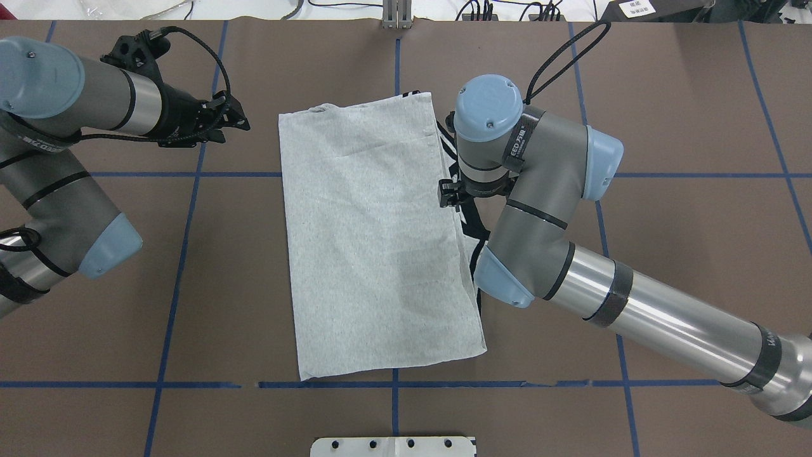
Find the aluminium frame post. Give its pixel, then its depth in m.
(396, 14), 0.993 m
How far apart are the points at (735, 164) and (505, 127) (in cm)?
70.4
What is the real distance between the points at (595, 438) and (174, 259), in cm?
80.5
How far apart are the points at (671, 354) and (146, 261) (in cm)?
85.0
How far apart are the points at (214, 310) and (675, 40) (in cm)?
115.6
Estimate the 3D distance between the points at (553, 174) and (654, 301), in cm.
17.4
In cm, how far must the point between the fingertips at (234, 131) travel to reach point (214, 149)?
20.5
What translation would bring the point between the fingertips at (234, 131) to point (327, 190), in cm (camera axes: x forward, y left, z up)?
14.1, -13.0, -8.8
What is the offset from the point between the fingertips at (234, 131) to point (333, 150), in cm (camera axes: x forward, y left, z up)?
16.7, -13.7, -0.4
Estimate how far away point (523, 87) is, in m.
0.977
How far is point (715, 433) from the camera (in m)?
0.737
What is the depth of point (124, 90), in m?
0.501
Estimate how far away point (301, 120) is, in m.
0.927
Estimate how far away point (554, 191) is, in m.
0.490
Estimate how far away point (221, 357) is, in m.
0.767
